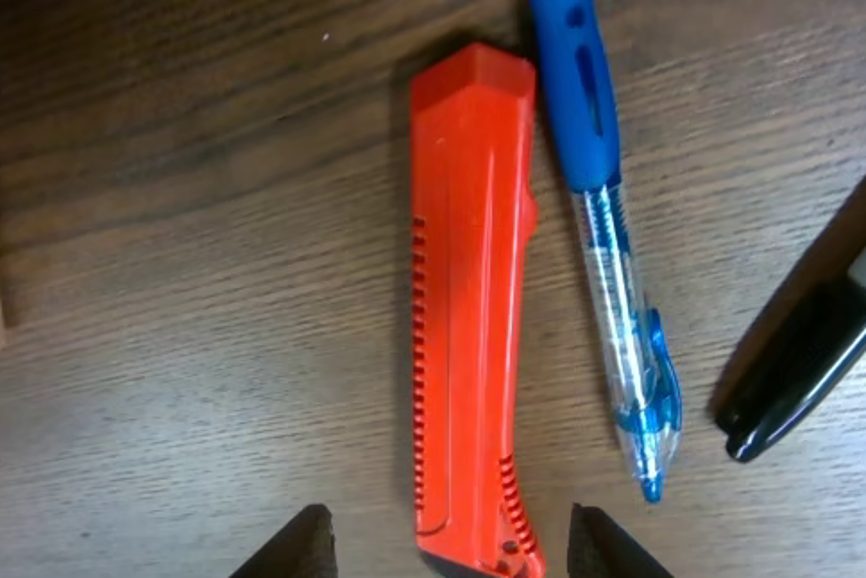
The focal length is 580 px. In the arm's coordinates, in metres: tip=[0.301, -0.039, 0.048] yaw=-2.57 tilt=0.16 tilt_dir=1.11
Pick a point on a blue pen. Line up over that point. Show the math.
Blue pen: pixel (573, 56)
Where the gripper would land: (482, 377)
Gap right in the picture ~ 0.014 m
Gap up in the picture ~ 0.068 m
Picture right, in the arm's axes = (cos(yaw), sin(yaw)) = (cos(-2.57), sin(-2.57)) = (-0.841, -0.541)
Picture up, in the arm's axes = (-sin(yaw), cos(yaw)) = (0.541, -0.841)
Move = gap right * picture right + gap up * picture up = 0.014 * (-0.841, -0.541) + 0.068 * (0.541, -0.841) = (0.025, -0.065) m
New position = tip + move = (0.301, -0.039) + (0.025, -0.065) = (0.326, -0.104) m
Length of the move = sqrt(0.025**2 + (-0.065)**2) = 0.070 m
Lined up already (within 0.02 m)? 0.070 >= 0.02, so no
